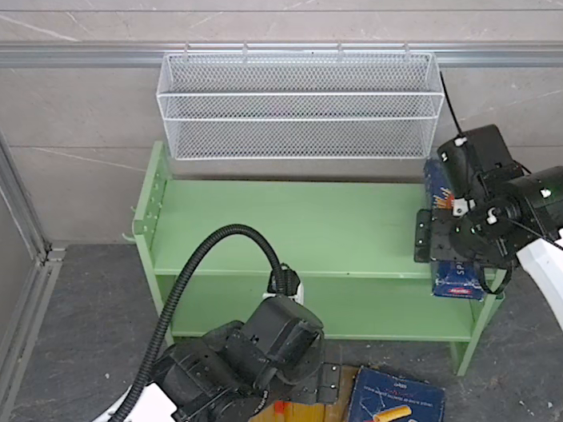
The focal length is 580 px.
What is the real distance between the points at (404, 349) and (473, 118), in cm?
43.2
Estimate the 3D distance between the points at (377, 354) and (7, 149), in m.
0.780
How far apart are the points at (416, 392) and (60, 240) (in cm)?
81.6
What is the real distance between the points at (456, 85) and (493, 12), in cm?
12.9
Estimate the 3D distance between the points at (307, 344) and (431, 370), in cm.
54.4
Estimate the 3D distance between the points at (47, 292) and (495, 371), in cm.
87.3
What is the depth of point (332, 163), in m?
1.111
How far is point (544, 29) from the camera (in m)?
0.916
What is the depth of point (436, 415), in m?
0.879
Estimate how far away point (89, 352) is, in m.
1.055
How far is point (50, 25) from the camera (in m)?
0.912
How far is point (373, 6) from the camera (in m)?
0.888
